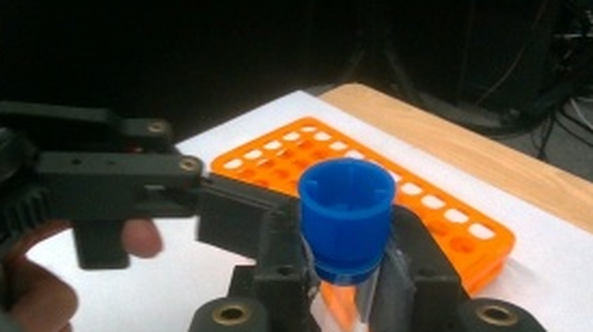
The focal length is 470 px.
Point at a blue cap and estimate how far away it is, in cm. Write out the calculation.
Location: (346, 188)
Edge pixels: (346, 158), (346, 283)
Span in pixels = 283 - 158 = 125 px
True span ≈ 2.2 cm
Depth = focal length · true span / span in pixels = 470 · 2.2 / 125 = 8.3 cm
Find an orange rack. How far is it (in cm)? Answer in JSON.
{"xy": [270, 160], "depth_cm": 43.2}
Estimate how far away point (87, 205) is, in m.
0.14
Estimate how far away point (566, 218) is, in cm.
43.1
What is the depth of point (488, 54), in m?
1.42
